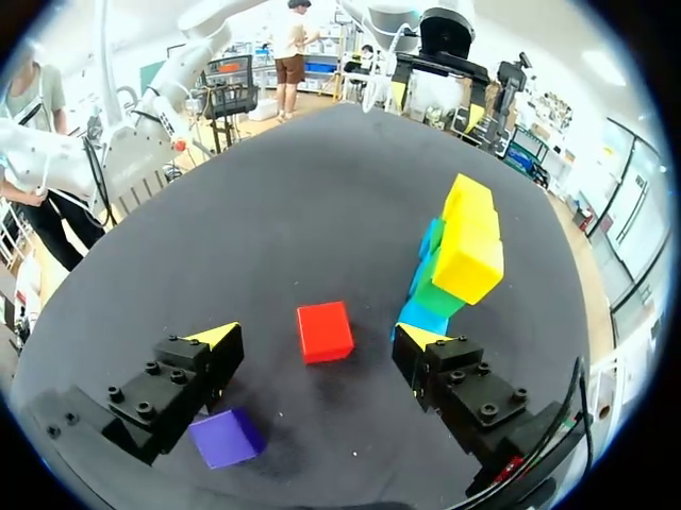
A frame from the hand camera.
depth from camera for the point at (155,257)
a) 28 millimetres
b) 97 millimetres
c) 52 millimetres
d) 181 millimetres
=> d
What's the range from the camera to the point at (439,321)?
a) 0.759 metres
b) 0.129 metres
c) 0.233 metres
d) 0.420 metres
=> b
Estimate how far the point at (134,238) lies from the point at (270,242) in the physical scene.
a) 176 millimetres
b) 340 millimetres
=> a
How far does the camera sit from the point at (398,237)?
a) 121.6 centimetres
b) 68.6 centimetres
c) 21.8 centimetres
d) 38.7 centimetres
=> c
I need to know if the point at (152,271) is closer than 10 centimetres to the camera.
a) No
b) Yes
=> a
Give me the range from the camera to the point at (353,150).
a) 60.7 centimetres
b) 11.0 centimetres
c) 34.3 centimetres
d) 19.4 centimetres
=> c
